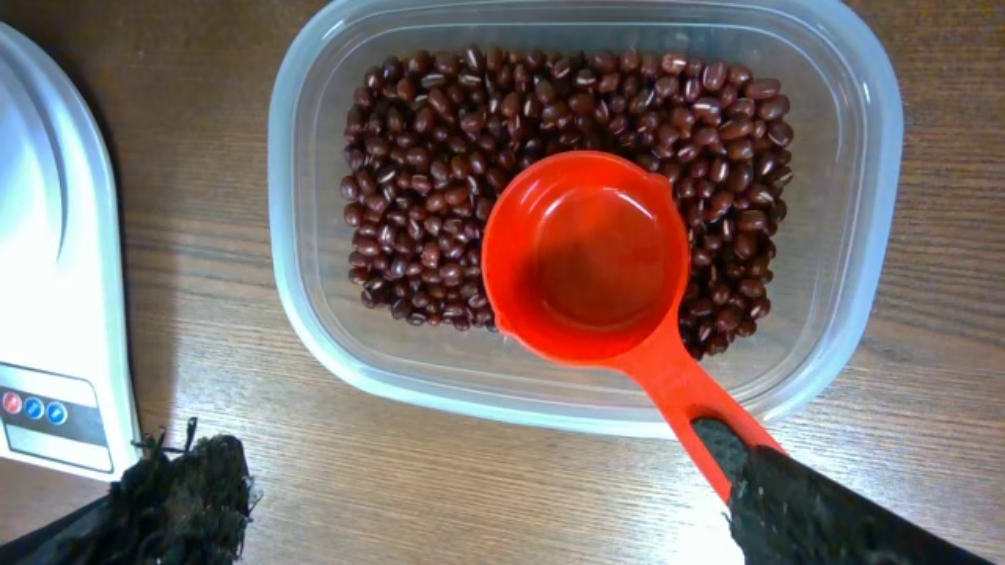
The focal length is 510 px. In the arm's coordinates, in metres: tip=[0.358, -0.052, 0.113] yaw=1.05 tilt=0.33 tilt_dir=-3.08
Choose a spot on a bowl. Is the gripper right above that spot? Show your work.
Bowl: pixel (814, 60)
Where the gripper would land: (553, 320)
Offset right in the picture ≈ 0.067 m
Offset up in the picture ≈ 0.082 m
Picture right, in the arm's axes = (cos(yaw), sin(yaw)) = (cos(1.05), sin(1.05)) = (0.498, 0.867)
Picture up, in the arm's axes = (-sin(yaw), cos(yaw)) = (-0.867, 0.498)
Move = offset right × picture right + offset up × picture up = 0.067 × (0.498, 0.867) + 0.082 × (-0.867, 0.498) = (-0.038, 0.099) m
New position = tip + move = (0.358, -0.052) + (-0.038, 0.099) = (0.320, 0.047) m
Distance to move = √((-0.038)² + 0.099²) = 0.106 m
Lined up (within 0.02 m)? 0.106 ≥ 0.02, so no
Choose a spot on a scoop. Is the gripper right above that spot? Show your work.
Scoop: pixel (584, 245)
Where the gripper would land: (553, 320)
Offset right in the picture ≈ 0.014 m
Offset up in the picture ≈ 0.036 m
Picture right, in the arm's axes = (cos(yaw), sin(yaw)) = (cos(1.05), sin(1.05)) = (0.498, 0.867)
Picture up, in the arm's axes = (-sin(yaw), cos(yaw)) = (-0.867, 0.498)
Move = offset right × picture right + offset up × picture up = 0.014 × (0.498, 0.867) + 0.036 × (-0.867, 0.498) = (-0.024, 0.030) m
New position = tip + move = (0.358, -0.052) + (-0.024, 0.030) = (0.334, -0.022) m
Distance to move = √((-0.024)² + 0.030²) = 0.038 m
Lined up (within 0.02 m)? 0.038 ≥ 0.02, so no
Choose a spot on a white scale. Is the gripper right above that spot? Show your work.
White scale: pixel (68, 408)
Where the gripper would land: (553, 320)
Offset right in the picture ≈ -0.238 m
Offset up in the picture ≈ -0.055 m
Picture right, in the arm's axes = (cos(yaw), sin(yaw)) = (cos(1.05), sin(1.05)) = (0.498, 0.867)
Picture up, in the arm's axes = (-sin(yaw), cos(yaw)) = (-0.867, 0.498)
Move = offset right × picture right + offset up × picture up = -0.238 × (0.498, 0.867) + (-0.055) × (-0.867, 0.498) = (-0.071, -0.234) m
New position = tip + move = (0.358, -0.052) + (-0.071, -0.234) = (0.287, -0.286) m
Distance to move = √((-0.071)² + (-0.234)²) = 0.245 m
Lined up (within 0.02 m)? 0.245 ≥ 0.02, so no
